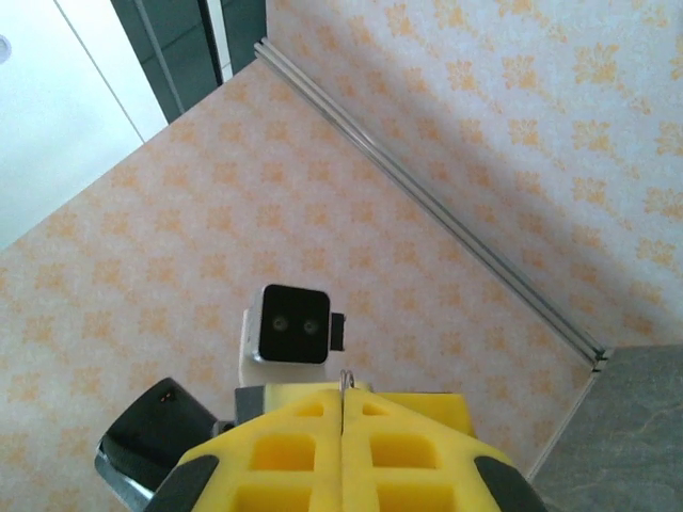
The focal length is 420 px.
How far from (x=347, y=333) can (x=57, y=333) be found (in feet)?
1.679

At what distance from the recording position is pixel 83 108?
2.110 meters

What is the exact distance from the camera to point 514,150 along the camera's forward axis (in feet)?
2.088

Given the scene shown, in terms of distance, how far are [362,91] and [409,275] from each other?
372mm

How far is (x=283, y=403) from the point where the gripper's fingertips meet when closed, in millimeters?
58

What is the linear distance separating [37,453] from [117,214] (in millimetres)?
420

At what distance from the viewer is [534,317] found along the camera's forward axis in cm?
85.5

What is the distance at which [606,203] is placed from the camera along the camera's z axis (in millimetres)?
584

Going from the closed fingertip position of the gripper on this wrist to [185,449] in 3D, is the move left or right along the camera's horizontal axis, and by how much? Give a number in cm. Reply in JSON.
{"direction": "left", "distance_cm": 9.3}

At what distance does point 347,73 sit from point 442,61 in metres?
0.234

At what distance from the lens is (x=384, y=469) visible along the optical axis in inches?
2.40

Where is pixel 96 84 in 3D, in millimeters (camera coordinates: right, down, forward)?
(-1251, -843, 2074)

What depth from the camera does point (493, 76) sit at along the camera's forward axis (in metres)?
0.567

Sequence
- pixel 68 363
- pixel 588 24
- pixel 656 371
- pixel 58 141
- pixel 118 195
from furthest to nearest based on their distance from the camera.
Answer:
pixel 58 141
pixel 118 195
pixel 68 363
pixel 656 371
pixel 588 24

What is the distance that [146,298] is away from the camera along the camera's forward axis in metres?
0.756

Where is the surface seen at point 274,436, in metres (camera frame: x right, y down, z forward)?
(-0.012, 0.031, 0.071)

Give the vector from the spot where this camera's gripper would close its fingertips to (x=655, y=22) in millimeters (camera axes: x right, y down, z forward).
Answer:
(297, -255, 304)

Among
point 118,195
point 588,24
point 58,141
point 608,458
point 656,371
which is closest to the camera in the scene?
point 588,24

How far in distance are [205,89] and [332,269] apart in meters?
2.770

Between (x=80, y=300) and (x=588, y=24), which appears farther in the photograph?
(x=80, y=300)

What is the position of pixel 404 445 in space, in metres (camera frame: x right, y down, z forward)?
(0.010, 0.033, 0.071)

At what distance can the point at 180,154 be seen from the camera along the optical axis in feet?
2.740

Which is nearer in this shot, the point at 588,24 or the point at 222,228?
the point at 588,24

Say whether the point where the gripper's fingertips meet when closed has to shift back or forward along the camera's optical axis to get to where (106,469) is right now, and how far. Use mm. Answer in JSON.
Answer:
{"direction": "forward", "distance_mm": 157}

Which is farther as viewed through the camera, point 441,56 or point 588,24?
point 441,56

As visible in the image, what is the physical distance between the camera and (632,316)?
0.706 meters

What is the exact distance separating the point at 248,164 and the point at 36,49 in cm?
153.5
